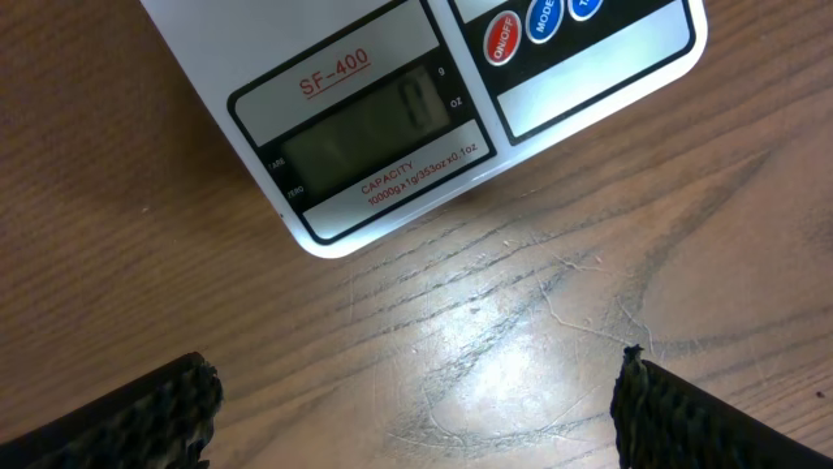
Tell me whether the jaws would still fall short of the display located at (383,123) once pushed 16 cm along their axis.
no
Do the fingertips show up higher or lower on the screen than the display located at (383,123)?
lower
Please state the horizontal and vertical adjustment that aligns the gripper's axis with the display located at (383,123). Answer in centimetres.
1.1 left / 4.5 up
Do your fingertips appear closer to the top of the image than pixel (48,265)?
no
